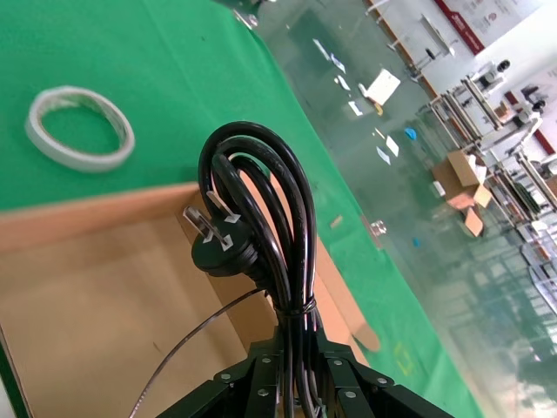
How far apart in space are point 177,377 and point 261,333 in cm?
8.4

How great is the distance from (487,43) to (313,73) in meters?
4.627

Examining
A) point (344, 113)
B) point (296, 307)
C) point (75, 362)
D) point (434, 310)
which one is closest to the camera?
point (296, 307)

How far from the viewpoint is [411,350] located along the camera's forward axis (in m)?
0.552

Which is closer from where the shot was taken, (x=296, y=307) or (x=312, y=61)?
(x=296, y=307)

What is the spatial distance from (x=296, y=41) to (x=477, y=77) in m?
4.362

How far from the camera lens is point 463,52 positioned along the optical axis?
6203 millimetres

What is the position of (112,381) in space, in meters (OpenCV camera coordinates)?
(-0.125, 0.127, 0.252)

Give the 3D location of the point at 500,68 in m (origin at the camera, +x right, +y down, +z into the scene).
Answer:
(3.926, -2.542, 6.004)

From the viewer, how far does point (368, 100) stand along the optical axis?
403.8cm

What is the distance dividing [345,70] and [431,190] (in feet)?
5.779

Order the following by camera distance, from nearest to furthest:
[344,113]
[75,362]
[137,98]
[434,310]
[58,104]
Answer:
1. [75,362]
2. [58,104]
3. [137,98]
4. [434,310]
5. [344,113]

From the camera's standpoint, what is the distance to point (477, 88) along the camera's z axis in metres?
5.522

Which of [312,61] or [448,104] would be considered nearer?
[312,61]

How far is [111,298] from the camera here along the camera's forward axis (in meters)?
0.280

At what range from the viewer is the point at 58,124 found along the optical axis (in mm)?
324

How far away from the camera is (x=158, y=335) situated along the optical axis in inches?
11.48

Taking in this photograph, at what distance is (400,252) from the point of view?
9.056 ft

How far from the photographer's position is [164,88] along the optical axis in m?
0.457

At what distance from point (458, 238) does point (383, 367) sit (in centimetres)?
395.4

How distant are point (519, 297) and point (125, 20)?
5.462 meters

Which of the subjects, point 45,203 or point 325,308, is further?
point 325,308

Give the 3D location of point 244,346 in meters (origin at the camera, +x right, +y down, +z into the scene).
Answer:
(-0.036, 0.136, 0.342)
